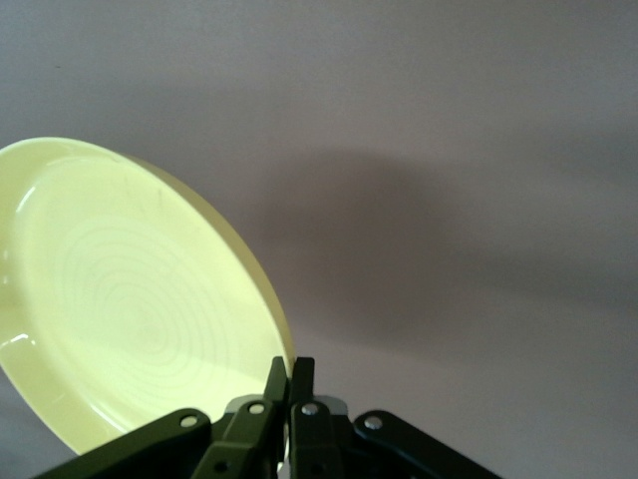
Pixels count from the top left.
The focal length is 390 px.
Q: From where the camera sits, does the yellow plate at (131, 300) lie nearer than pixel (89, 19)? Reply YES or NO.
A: YES
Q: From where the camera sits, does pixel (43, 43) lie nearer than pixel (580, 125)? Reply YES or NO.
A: NO
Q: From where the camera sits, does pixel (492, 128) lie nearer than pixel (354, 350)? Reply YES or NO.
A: YES
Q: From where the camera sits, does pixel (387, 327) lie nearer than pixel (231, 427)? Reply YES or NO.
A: NO
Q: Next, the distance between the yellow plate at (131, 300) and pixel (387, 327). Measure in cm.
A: 26.2 cm
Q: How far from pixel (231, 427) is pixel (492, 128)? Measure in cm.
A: 27.6 cm
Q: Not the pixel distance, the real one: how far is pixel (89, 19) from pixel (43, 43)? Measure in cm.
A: 6.1 cm
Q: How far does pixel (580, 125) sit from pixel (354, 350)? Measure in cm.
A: 28.5 cm
